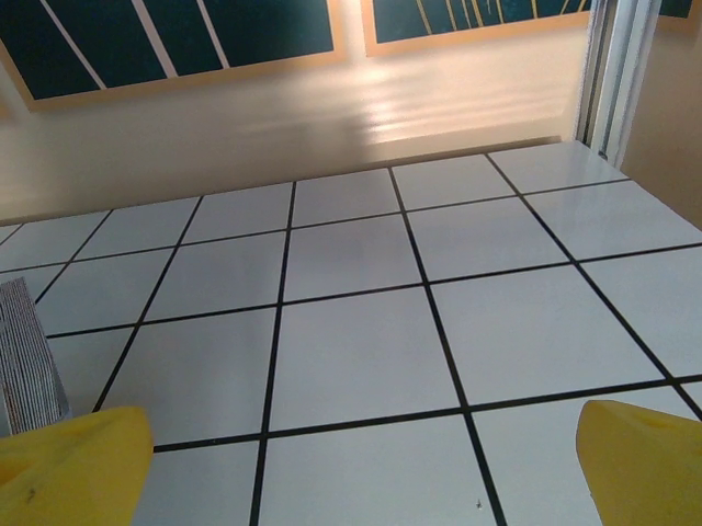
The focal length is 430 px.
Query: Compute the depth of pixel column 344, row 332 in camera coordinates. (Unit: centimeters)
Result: 26.5
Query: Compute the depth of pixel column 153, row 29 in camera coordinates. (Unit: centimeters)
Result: 40.7
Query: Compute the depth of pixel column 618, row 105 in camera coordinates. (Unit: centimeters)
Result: 43.6
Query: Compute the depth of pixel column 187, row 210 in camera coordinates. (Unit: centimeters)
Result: 43.5
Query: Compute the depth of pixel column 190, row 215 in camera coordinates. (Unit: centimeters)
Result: 42.7
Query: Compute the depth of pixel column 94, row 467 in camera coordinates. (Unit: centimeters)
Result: 7.6
